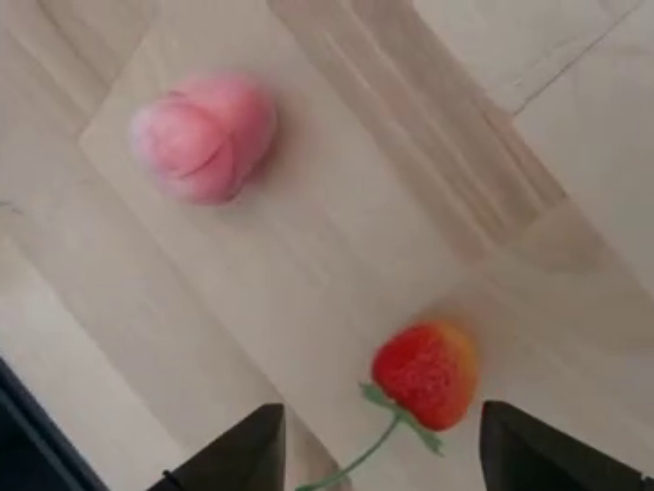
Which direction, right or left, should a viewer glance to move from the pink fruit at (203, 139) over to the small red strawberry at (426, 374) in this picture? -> right
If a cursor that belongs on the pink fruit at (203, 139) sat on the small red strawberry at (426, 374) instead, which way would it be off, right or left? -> right
